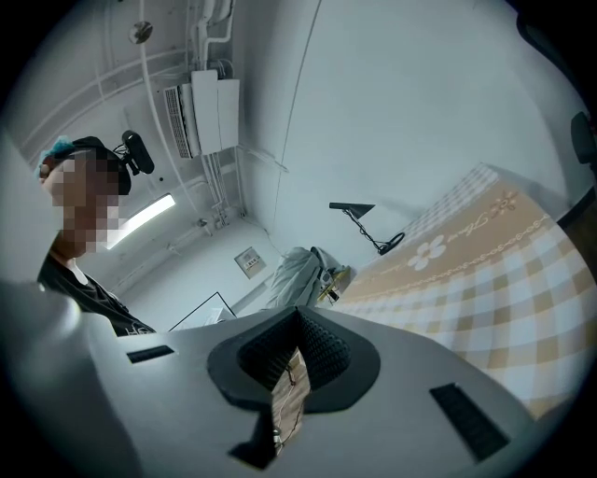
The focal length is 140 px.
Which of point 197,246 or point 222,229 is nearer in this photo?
point 197,246

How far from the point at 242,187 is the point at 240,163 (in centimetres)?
51.7

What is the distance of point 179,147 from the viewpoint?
116.4 centimetres

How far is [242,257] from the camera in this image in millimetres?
2794

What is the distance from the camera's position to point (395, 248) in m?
0.727

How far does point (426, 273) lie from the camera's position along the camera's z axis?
0.342 metres

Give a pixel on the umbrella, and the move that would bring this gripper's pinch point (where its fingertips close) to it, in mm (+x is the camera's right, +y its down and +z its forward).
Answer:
[293,271], offset (-2, 2, 128)

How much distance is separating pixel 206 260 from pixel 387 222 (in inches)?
118.99

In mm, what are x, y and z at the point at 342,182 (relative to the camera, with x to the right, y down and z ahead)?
(385, -486, 1147)

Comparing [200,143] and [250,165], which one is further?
[250,165]

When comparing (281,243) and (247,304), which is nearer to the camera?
(247,304)

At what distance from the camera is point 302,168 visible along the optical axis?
4.513ft

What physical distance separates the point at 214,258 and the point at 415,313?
10.078 feet

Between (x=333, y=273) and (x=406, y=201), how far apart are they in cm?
126.5

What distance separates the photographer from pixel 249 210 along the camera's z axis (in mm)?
3141

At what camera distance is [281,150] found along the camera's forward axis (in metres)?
1.437

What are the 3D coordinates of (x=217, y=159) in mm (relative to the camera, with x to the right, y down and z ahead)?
(-1232, -1213, 1819)

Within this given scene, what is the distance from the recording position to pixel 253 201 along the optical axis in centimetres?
274.9
